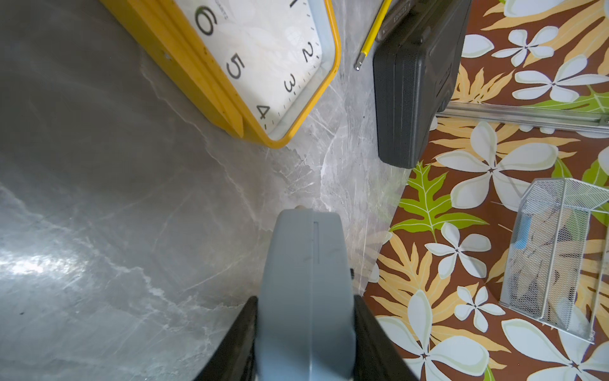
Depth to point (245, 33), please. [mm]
Somewhere near 117 mm.
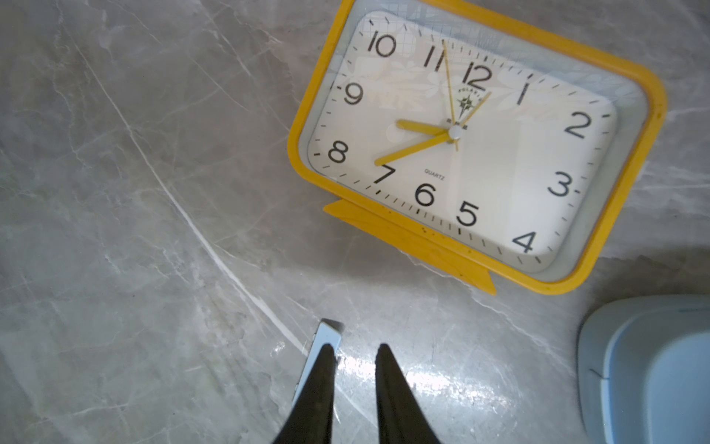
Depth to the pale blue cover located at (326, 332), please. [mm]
Somewhere near 161 mm.
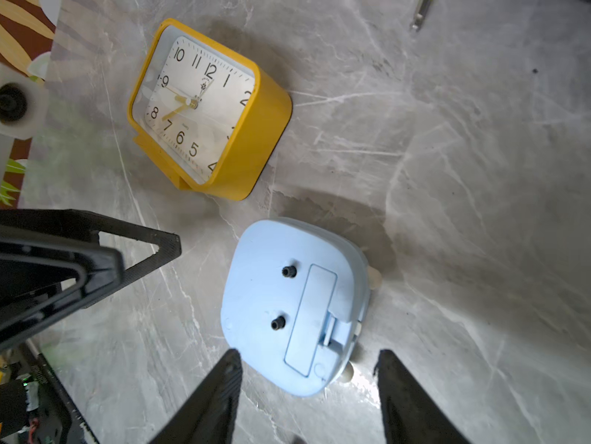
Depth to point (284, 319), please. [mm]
Somewhere near 150 mm.
